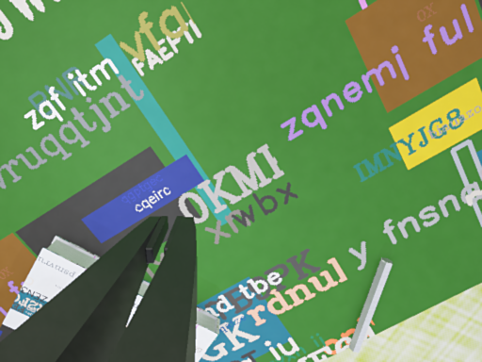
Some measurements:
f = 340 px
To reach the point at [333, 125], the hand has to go right.
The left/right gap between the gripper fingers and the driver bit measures 11.5 centimetres right.
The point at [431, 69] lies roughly 16.7 centimetres from the fingertips.
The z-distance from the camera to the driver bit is 23.0 centimetres.
